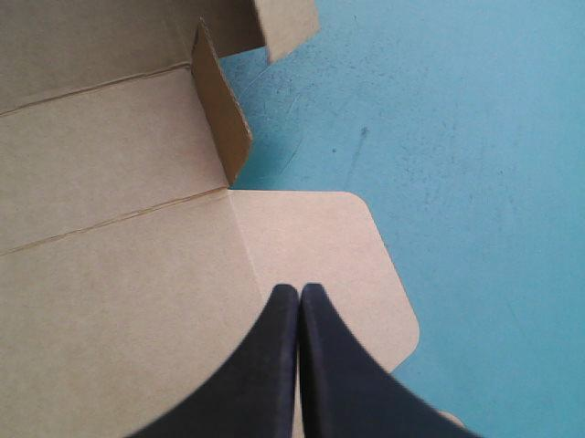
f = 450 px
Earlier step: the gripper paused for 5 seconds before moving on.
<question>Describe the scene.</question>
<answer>An opened piece of brown cardboard with creases and flaps, like an unfolded box, lies on a scuffed blue surface. A dark gripper points in from the bottom edge of the view.</answer>
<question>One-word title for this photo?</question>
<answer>Cardboard</answer>
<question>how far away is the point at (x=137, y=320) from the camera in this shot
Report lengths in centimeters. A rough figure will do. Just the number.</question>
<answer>32</answer>
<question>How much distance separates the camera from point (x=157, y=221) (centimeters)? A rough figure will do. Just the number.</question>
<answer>35</answer>
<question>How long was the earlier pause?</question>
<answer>The earlier pause lasted 5 seconds.</answer>
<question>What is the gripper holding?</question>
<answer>The gripper doesn't appear to be holding anything.</answer>
